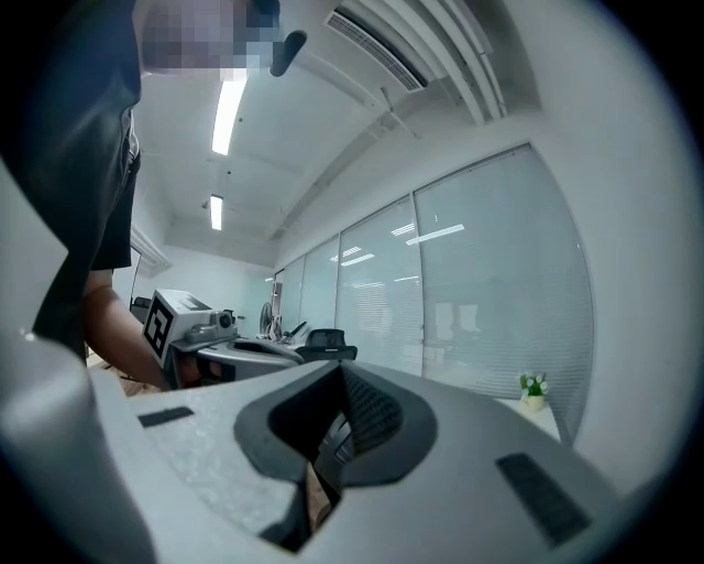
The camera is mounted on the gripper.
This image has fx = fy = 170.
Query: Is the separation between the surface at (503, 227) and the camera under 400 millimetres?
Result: no
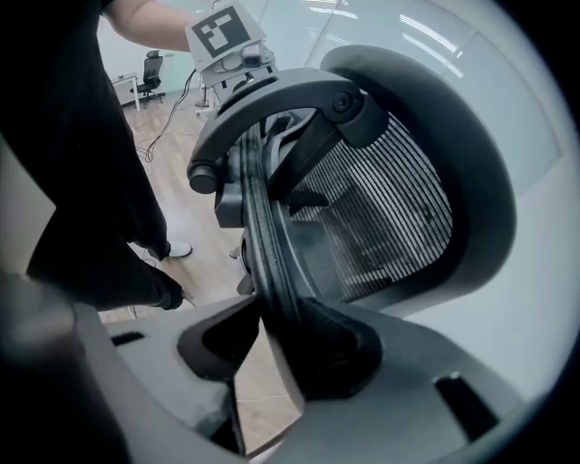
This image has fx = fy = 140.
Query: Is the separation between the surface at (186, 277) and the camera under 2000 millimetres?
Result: yes
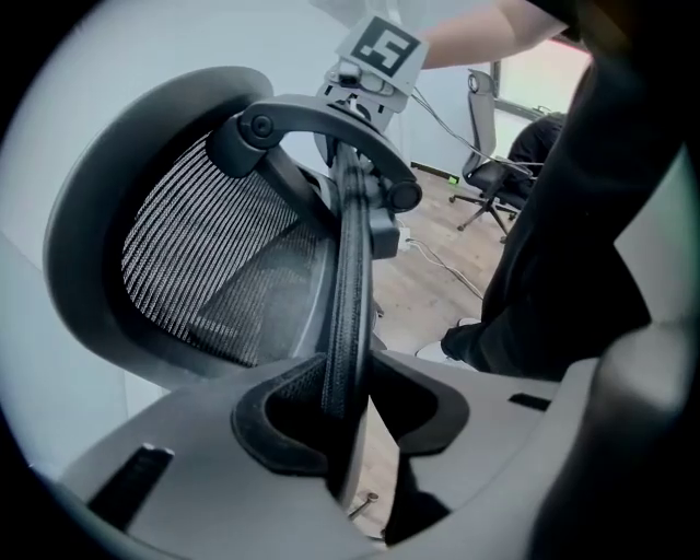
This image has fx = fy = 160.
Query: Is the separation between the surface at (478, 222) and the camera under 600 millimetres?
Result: no
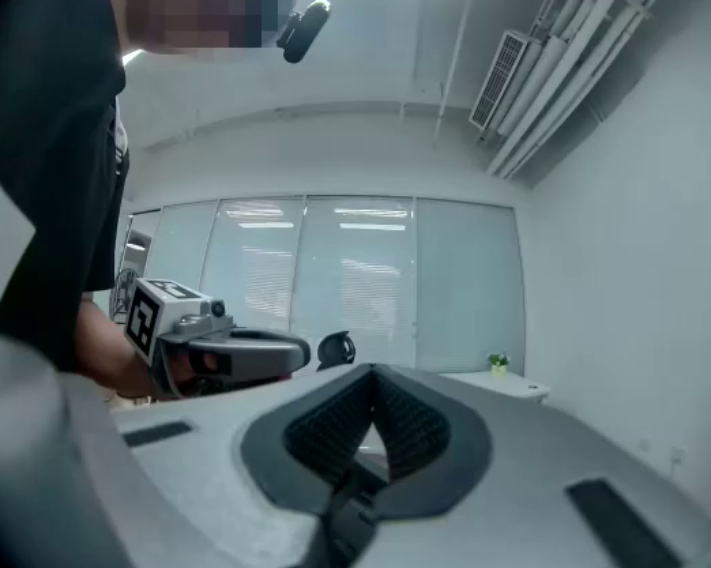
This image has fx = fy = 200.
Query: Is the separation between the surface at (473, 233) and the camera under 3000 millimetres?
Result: yes
